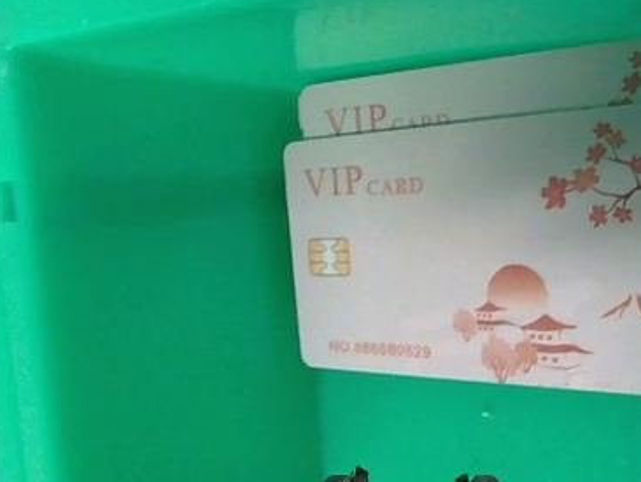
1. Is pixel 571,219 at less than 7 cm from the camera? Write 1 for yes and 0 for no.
0
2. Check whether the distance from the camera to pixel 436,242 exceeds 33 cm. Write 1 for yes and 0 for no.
0
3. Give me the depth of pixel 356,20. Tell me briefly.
10.2 cm or so.
